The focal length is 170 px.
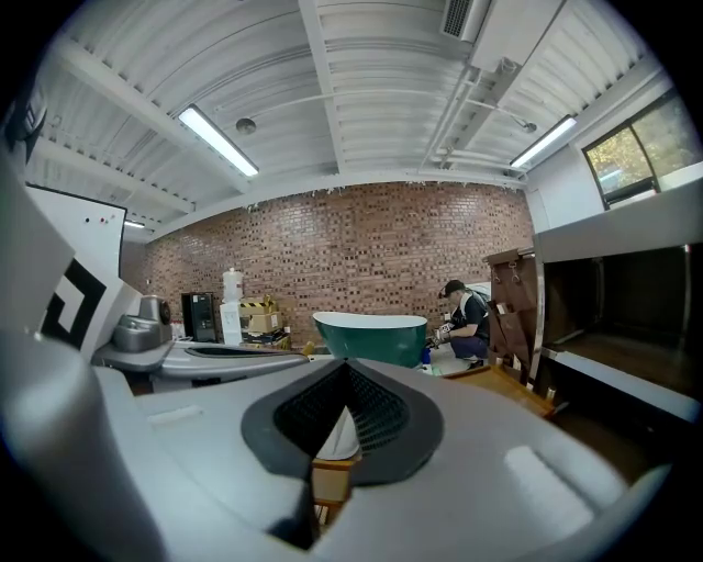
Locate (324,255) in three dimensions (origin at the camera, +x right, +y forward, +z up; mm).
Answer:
(-325, 2288, 306)

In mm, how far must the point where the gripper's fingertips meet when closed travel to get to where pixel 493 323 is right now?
692

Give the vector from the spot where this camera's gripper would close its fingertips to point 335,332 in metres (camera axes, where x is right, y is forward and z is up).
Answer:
(-0.114, 1.475, -0.490)

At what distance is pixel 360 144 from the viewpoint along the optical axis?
191.9cm

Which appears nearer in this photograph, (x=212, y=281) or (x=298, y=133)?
(x=298, y=133)

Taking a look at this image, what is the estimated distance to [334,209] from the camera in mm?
2297

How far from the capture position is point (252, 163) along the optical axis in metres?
1.621

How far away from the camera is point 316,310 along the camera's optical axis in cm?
227.9

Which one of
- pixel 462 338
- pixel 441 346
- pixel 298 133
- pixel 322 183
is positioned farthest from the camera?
pixel 322 183

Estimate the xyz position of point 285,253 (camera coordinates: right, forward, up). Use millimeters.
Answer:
(-920, 2330, 353)

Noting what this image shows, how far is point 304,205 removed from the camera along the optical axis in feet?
7.646

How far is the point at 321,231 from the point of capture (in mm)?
2301

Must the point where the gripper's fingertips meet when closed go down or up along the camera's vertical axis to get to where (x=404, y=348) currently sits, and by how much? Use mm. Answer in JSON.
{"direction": "down", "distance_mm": 668}

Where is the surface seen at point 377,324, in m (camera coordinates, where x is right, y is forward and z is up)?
(0.337, 1.840, -0.544)

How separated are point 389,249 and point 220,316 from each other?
2958mm

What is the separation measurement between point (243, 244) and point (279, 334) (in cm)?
153.3

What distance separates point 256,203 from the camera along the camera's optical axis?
2.404m

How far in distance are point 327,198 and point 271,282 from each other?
1507 mm

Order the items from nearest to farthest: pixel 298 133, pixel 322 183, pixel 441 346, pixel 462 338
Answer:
pixel 462 338 < pixel 298 133 < pixel 441 346 < pixel 322 183

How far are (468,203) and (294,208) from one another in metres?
2.709

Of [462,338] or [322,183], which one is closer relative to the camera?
[462,338]

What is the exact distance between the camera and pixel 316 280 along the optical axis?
2.288 metres

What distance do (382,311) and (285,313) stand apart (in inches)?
55.19

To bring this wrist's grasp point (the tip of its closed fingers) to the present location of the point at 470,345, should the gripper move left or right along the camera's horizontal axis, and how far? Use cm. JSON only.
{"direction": "right", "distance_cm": 113.8}

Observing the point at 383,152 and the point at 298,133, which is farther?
the point at 383,152

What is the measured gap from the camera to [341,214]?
7.506ft

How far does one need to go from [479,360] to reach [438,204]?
83.39 inches
